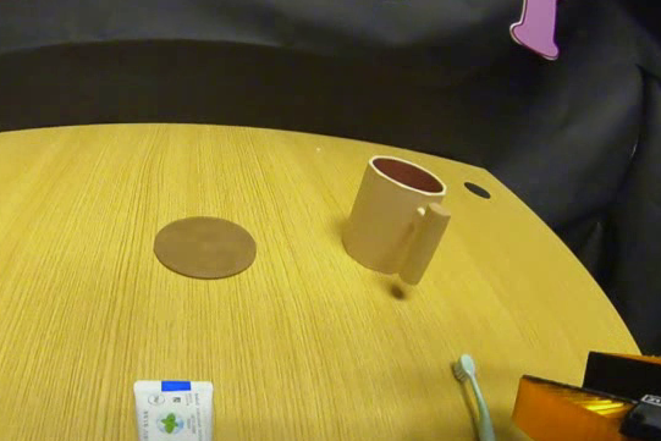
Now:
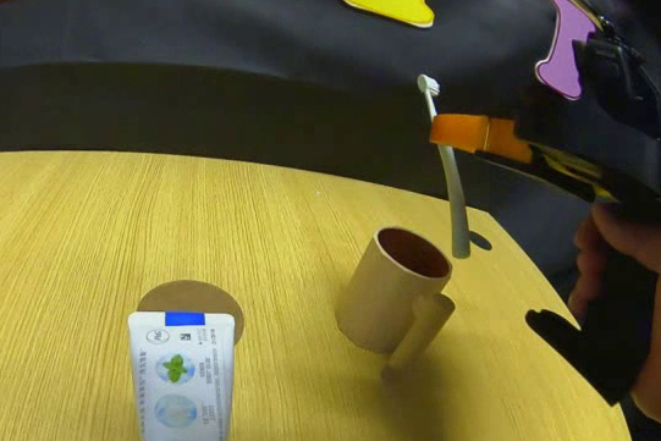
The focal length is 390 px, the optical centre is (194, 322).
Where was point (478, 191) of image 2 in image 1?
[472, 149]
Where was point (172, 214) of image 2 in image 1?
[182, 168]
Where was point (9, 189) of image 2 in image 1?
[24, 159]
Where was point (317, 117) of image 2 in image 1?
[311, 82]
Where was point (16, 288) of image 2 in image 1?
[38, 233]
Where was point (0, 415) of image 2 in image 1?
[25, 337]
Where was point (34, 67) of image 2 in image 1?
[41, 50]
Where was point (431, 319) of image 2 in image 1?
[430, 228]
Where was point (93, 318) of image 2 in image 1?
[113, 252]
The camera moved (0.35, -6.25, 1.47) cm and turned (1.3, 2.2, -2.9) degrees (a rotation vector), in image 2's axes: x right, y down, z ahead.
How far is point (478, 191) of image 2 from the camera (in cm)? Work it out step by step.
Match in image 1: (472, 149)
Lens distortion: too large to triangulate
Depth ~ 56.9 cm
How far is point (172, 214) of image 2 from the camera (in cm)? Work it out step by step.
Match in image 1: (182, 168)
Lens distortion: too large to triangulate
Depth ~ 43.7 cm
